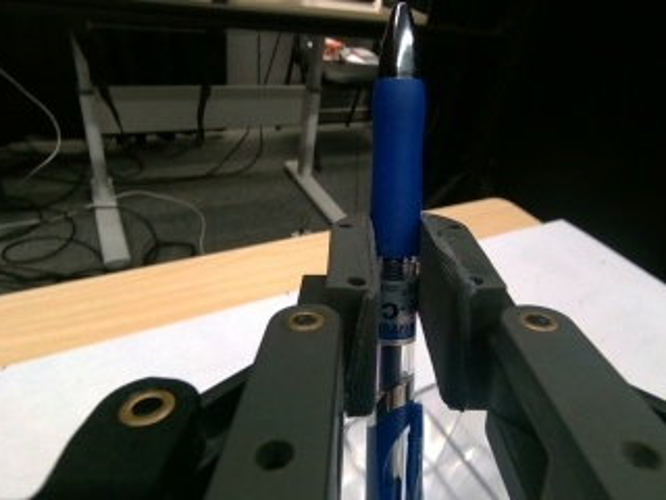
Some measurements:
**Question:** Looking at this photo, what's the depth of point (483,134)? Roughly is fine. Tell me briefly.
**Answer:** Maybe 121 cm.

**Question:** From where this photo was taken, how far away is the blue pen near (398,178)? Roughly is fine. Tell me briefly.
**Answer:** Approximately 10 cm.

**Question:** how far away is point (1,276) from the blue pen near (398,178)
Roughly is fine. Tell me briefly.
**Answer:** Somewhere around 152 cm.

**Question:** How far away does point (560,184) sit from the point where this was shot? Roughly is fine. Tell me briefly.
**Answer:** 101 cm or so.

**Question:** Find the distance between point (1,276) and the camera. Roughly is fine. Tell me briefly.
**Answer:** 130 cm or so.

**Question:** Estimate depth: point (63,173). Roughly is fine. Tell me briefly.
**Answer:** I'd say 175 cm.

**Question:** Find the real distance, not the image one, between point (259,46) and point (560,184). Roughly is fine. Tell me briefly.
**Answer:** Roughly 143 cm in a straight line.

**Question:** Let me know the depth of point (38,182). Roughly is fine. Tell me briefly.
**Answer:** Estimated at 168 cm.

